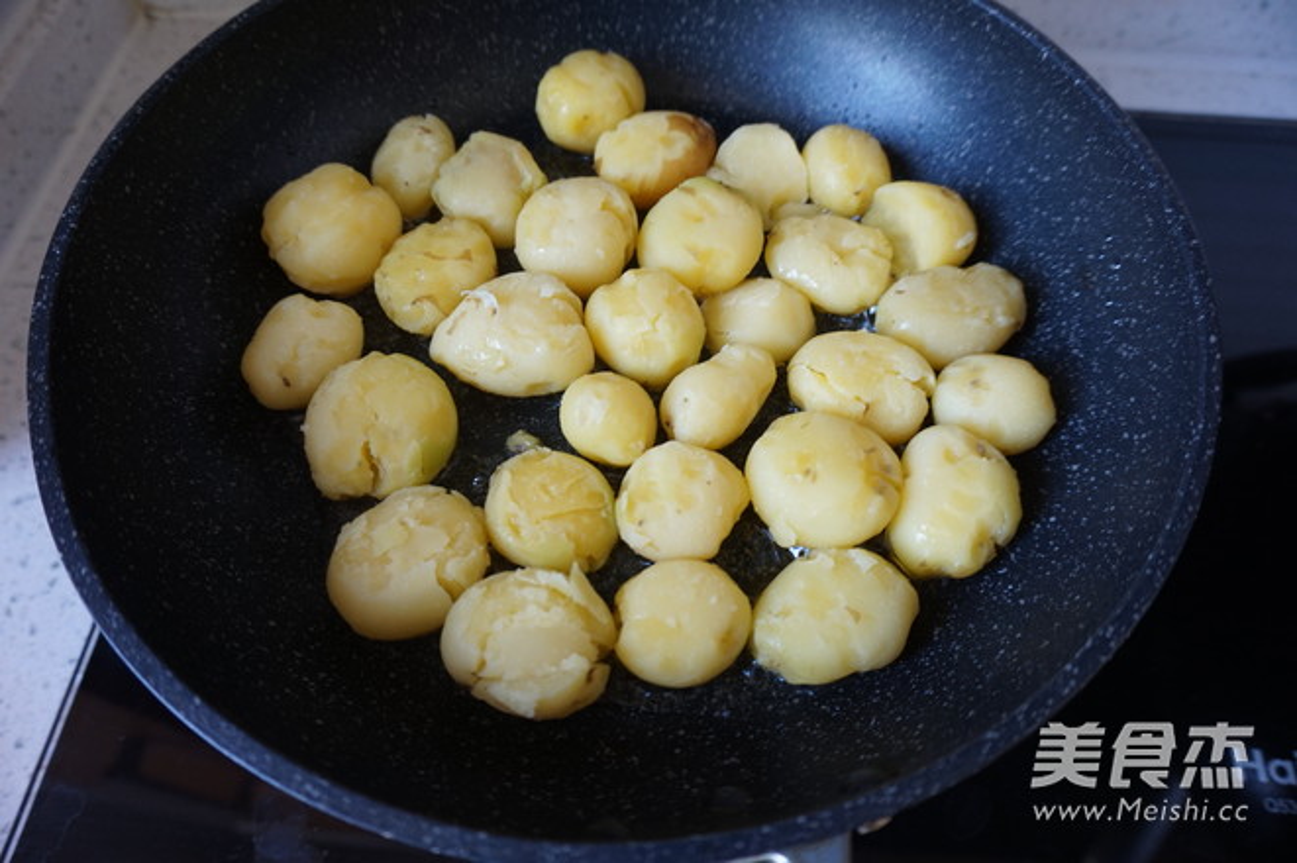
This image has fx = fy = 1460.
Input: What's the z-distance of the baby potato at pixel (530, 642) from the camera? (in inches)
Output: 14.1
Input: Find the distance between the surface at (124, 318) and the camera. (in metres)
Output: 0.392
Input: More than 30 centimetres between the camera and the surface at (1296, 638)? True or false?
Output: true
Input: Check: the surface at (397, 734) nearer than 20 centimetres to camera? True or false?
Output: false
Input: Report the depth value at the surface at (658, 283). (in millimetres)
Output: 414
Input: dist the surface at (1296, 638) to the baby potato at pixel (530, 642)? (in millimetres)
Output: 214
